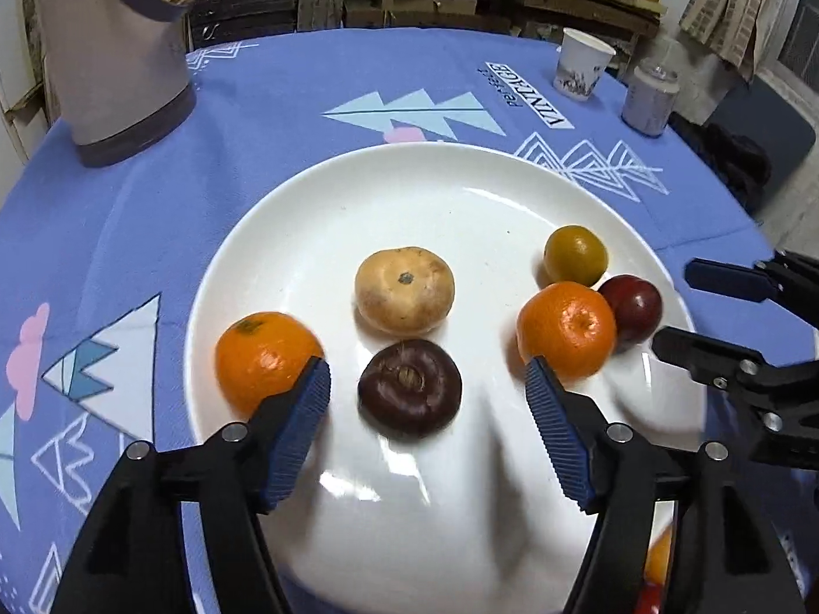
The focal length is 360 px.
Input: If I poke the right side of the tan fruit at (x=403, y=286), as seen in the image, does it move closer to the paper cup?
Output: No.
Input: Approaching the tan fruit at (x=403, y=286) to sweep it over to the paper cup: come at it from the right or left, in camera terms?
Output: Left.
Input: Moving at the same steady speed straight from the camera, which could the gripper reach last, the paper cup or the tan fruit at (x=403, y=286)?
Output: The paper cup.
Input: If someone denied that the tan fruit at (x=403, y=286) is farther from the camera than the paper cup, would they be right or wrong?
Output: Right.
